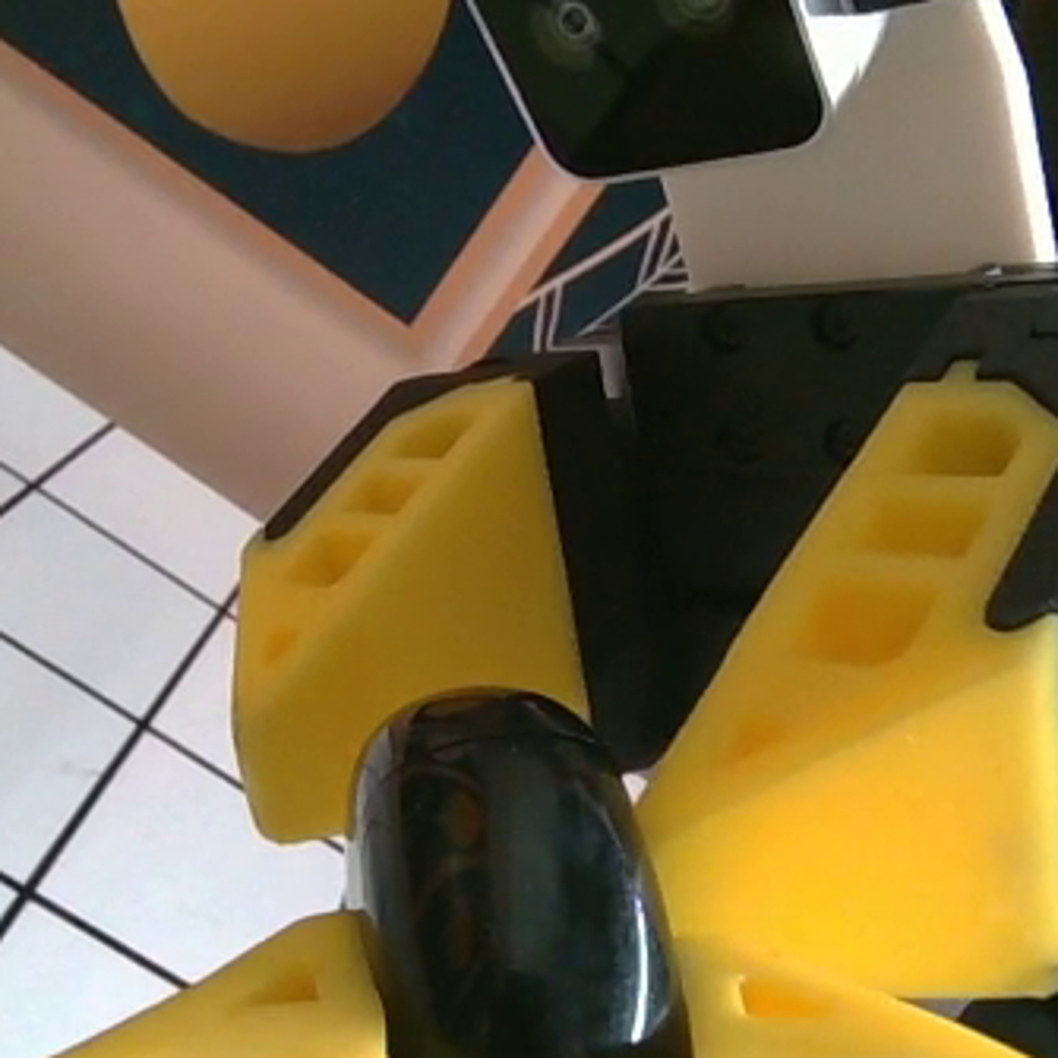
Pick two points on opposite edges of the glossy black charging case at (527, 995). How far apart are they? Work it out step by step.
True size: about 1.8 cm
Edges: (384, 1010), (676, 981)
Apparent size = sqrt((676 - 384)^2 + (1010 - 981)^2) = 293 px
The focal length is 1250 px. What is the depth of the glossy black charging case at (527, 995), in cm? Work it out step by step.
Depth = focal length * true size / apparent size = 1250 * 1.8 / 293 = 7.7 cm
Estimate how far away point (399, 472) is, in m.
0.16
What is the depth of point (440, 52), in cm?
63.2
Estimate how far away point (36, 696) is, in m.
0.46
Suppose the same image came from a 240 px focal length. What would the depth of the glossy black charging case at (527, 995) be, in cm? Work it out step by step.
Depth = focal length * true size / apparent size = 240 * 1.8 / 293 = 1.5 cm
